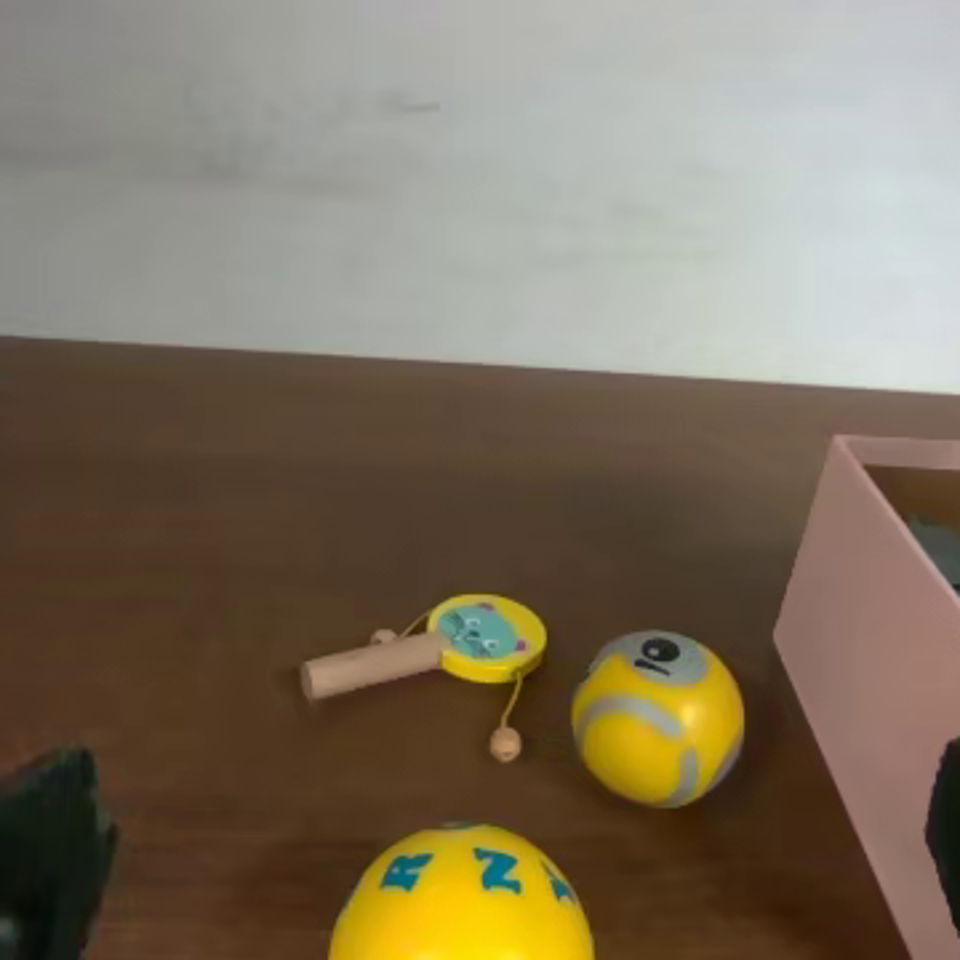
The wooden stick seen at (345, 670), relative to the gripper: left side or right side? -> The answer is left.
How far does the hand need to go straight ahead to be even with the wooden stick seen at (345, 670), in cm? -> About 19.0 centimeters, forward only.
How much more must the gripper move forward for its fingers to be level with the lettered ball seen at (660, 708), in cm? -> I'd say 14.3 centimeters.
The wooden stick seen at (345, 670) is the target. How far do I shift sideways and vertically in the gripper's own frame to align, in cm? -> Move the gripper 6.8 centimeters to the left and 13.5 centimeters down.
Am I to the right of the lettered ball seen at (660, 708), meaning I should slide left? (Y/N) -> N
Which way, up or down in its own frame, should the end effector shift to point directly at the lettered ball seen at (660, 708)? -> The gripper should go down.
